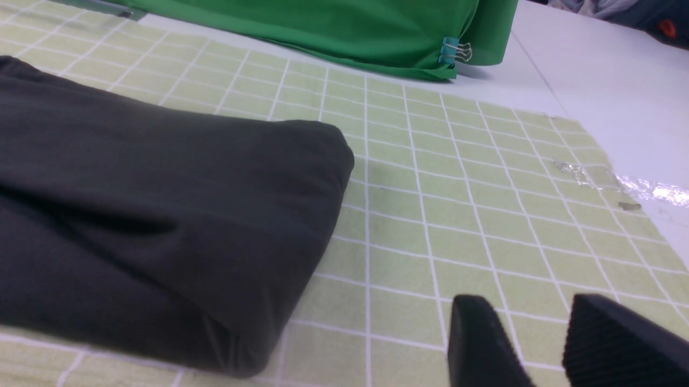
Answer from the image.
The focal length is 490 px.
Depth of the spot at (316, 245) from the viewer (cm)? 30.3 centimeters
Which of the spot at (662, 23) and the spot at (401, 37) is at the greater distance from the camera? The spot at (662, 23)
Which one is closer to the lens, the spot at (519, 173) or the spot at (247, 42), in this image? The spot at (519, 173)
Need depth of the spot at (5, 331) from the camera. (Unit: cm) 23.7 centimeters
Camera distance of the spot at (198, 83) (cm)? 50.1 centimeters
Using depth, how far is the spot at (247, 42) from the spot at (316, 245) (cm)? 40.4 centimeters
